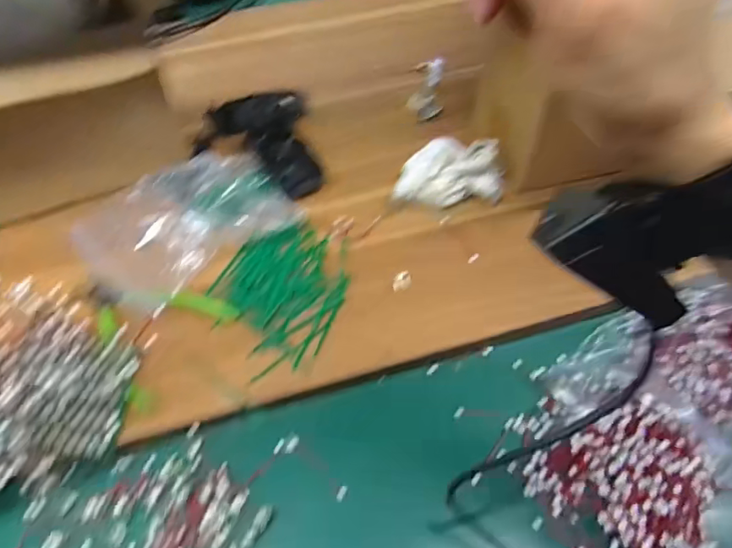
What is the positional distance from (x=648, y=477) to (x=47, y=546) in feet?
1.438

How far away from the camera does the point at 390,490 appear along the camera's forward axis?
1.525ft

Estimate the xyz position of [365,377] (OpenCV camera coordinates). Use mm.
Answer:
(-1, 88, 471)

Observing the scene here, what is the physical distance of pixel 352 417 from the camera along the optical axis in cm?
49.1

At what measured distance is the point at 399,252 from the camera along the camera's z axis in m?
0.527

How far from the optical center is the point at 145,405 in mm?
441

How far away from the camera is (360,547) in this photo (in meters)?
0.455

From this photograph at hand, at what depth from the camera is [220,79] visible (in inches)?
26.26

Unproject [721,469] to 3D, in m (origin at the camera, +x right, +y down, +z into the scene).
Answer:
(0.285, 0.157, 0.454)

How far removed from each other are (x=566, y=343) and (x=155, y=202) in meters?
0.414

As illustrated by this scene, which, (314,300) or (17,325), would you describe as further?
(314,300)

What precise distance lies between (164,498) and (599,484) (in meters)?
0.327

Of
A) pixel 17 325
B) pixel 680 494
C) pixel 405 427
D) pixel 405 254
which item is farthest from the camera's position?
pixel 405 254

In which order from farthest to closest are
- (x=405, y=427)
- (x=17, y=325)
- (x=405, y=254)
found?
(x=405, y=254) → (x=405, y=427) → (x=17, y=325)

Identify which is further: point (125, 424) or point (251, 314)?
point (251, 314)

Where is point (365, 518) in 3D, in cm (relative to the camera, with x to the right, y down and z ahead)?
(-0.1, 20.2, 46.3)

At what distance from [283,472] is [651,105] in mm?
418

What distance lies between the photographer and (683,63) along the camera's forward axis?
16.2 centimetres

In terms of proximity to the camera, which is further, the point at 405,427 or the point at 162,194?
the point at 162,194

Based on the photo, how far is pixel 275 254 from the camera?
517 millimetres

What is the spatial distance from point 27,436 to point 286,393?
7.20 inches

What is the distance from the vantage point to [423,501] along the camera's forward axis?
452 mm

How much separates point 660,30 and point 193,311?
0.417 meters
